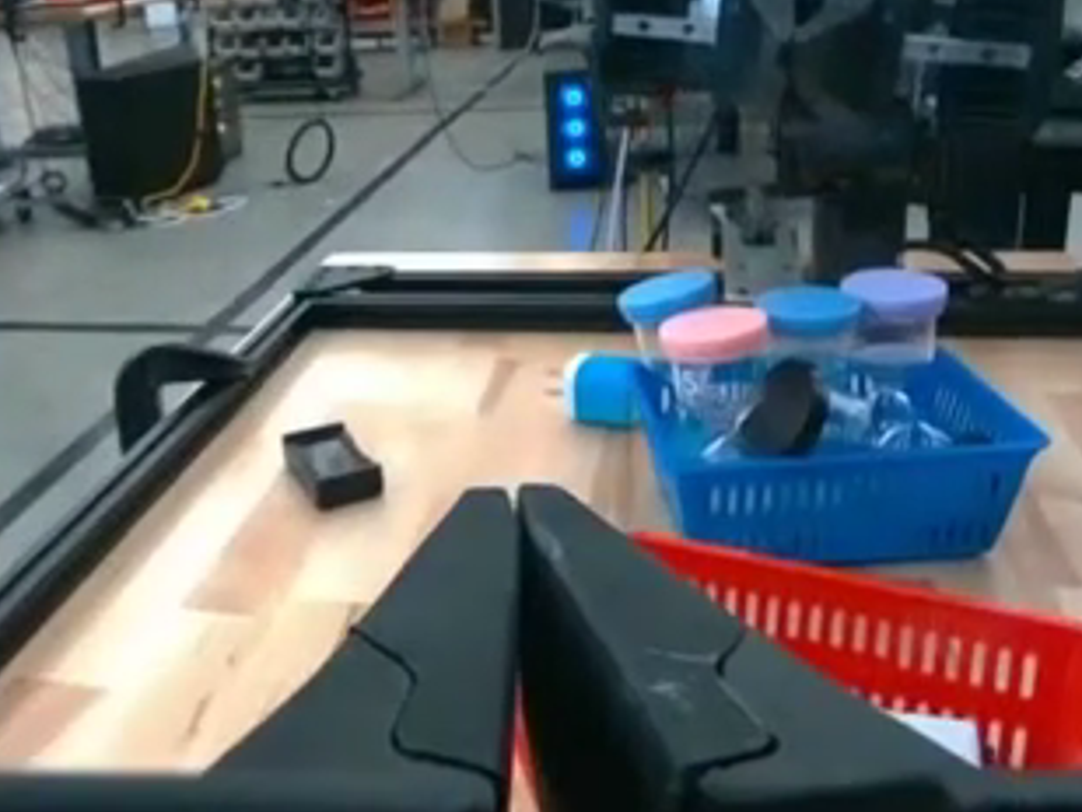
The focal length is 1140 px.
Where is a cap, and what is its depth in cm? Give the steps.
Location: (905, 299)
Opposite edges: (852, 295), (947, 295)
Size in pixels = 947 - 852 = 95 px
True size ~ 3.8 cm
Depth = focal length * true size / size in pixels = 1140 * 3.8 / 95 = 45.6 cm
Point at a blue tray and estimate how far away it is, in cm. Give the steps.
Location: (849, 502)
Opposite edges: (655, 472), (1043, 449)
Size in pixels = sqrt((1043 - 655)**2 + (472 - 449)**2) = 389 px
True size ~ 15.0 cm
Depth = focal length * true size / size in pixels = 1140 * 15.0 / 389 = 44.0 cm
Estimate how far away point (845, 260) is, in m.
0.697
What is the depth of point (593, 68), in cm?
51.9
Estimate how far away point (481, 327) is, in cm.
77.1
